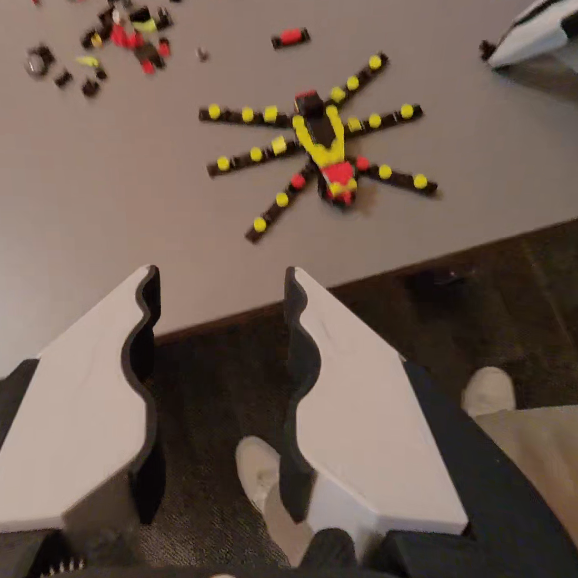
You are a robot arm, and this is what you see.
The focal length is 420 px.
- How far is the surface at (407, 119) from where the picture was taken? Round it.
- The depth of the surface at (407, 119) is 33cm.
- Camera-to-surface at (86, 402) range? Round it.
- The surface at (86, 402) sits 8cm from the camera.
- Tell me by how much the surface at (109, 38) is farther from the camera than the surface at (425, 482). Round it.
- Subtracting the depth of the surface at (425, 482) from that of the surface at (109, 38) gives 26cm.
